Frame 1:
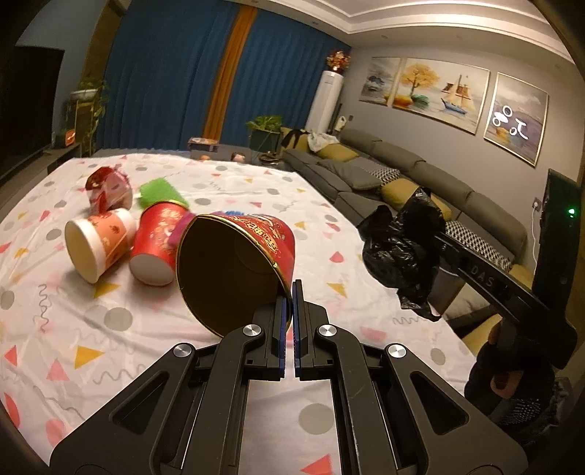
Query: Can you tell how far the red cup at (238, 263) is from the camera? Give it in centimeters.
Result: Around 16.7 centimeters.
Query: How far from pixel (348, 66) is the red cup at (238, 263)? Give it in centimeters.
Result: It comes to 406.8 centimeters.
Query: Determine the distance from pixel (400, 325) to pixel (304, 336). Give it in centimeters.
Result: The distance is about 25.0 centimeters.
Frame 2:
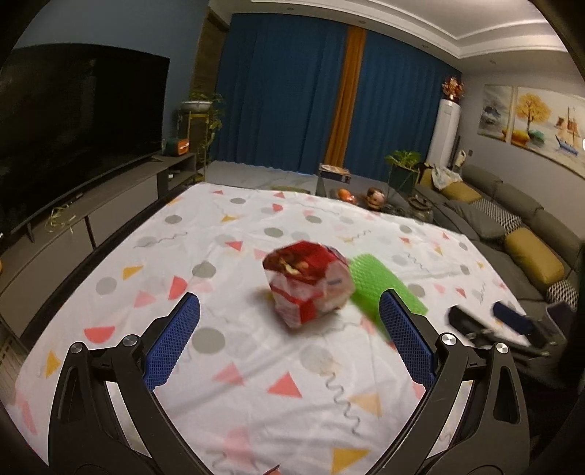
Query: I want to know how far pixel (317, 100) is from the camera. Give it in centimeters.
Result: It's 264.0 centimeters away.
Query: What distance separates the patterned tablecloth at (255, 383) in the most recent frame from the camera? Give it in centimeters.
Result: Roughly 15.4 centimeters from the viewpoint.
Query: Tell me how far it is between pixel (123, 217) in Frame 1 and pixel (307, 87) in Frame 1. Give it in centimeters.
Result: approx 364.1 centimeters
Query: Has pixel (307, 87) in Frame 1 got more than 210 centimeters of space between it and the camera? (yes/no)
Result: Yes.
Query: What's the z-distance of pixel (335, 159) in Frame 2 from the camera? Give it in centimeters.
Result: It's 300.2 centimeters away.
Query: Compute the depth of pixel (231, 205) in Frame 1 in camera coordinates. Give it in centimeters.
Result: About 41.3 centimeters from the camera.
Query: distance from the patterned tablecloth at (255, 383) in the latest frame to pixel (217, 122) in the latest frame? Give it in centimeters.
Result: They're about 229.5 centimeters apart.
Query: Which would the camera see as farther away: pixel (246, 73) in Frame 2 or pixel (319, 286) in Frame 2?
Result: It would be pixel (246, 73) in Frame 2.
